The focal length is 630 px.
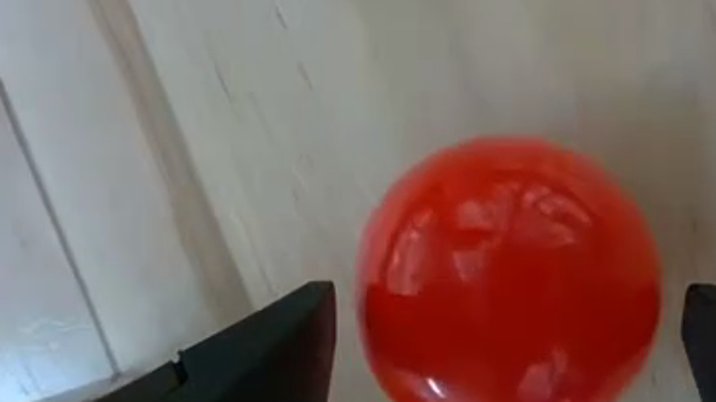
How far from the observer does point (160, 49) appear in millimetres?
163

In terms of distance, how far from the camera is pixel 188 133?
16.1 cm

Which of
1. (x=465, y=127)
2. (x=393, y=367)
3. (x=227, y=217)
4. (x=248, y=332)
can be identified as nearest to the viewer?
(x=248, y=332)

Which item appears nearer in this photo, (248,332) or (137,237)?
(248,332)

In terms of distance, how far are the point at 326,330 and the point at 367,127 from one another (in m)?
0.06

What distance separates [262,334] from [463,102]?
7.3cm

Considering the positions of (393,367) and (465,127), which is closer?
(393,367)

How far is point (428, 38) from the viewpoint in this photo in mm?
137

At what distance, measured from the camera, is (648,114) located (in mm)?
121

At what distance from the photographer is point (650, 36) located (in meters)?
0.12

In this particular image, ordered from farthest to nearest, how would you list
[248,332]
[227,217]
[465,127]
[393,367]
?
1. [227,217]
2. [465,127]
3. [393,367]
4. [248,332]

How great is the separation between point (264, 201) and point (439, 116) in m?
0.05

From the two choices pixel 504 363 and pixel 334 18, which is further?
pixel 334 18

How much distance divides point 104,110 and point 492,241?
4.50 inches

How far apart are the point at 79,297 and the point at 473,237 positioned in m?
0.12

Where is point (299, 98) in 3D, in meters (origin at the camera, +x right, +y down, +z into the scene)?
(-0.013, -0.024, 0.150)

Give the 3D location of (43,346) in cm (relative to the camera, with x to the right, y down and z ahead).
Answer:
(-8.3, 3.9, 18.3)

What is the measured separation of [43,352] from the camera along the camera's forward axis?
0.18 m

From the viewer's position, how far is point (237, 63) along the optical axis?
15.5 cm

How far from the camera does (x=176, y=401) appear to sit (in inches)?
2.67

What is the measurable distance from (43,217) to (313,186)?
7.8 cm

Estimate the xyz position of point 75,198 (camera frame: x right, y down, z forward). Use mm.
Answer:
(-72, -1, 175)

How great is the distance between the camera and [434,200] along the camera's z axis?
0.10 m
